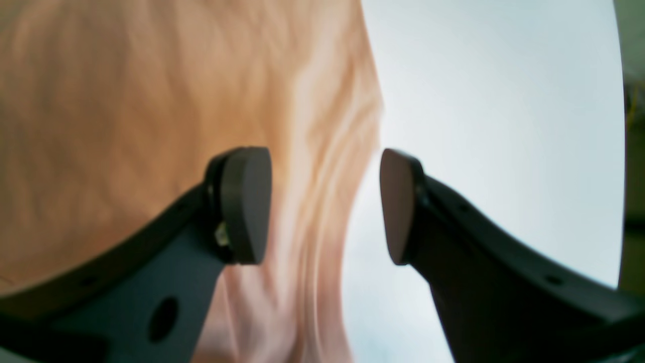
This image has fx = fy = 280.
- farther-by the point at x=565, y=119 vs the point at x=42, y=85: 32 mm
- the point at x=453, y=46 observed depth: 209 mm
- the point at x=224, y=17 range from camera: 191 mm
